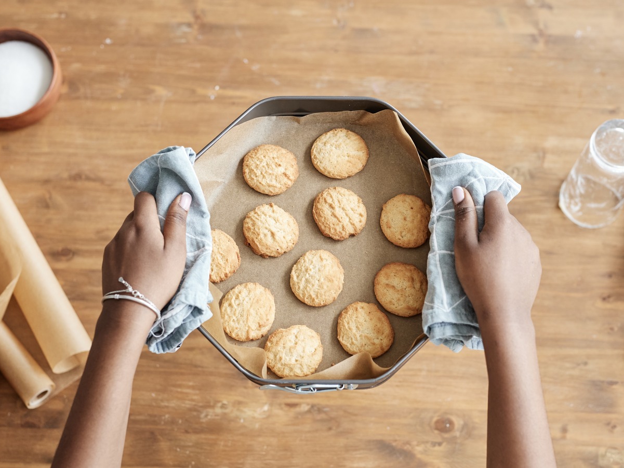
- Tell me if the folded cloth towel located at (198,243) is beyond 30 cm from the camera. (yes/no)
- Yes
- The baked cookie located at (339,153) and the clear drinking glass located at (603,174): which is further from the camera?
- The clear drinking glass
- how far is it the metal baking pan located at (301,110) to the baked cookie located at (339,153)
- ~5.5 cm
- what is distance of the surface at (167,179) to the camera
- ~56.6 cm
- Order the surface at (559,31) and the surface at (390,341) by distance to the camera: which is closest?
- The surface at (390,341)
